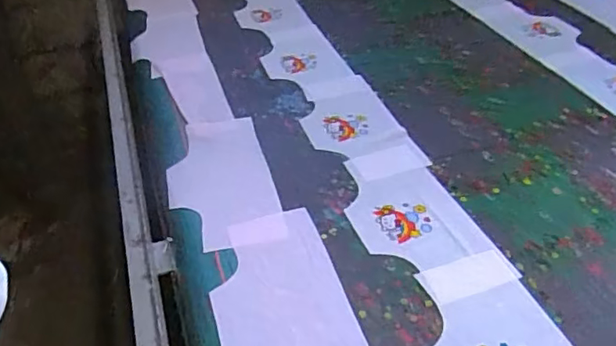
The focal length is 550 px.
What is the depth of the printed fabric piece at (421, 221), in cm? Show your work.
Endpoints: (360, 155), (472, 295)
True size: about 26.8 cm
Size in the image = sqrt((472 - 360)^2 + (295 - 155)^2) = 179 px
Depth = focal length * true size / size in the image = 550 * 26.8 / 179 = 82.3 cm
